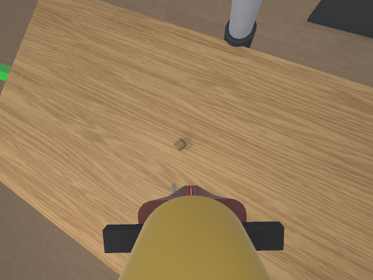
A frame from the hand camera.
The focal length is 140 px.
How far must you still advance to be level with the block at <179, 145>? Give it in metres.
That'd be 0.288m.
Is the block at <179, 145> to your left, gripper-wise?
Yes.
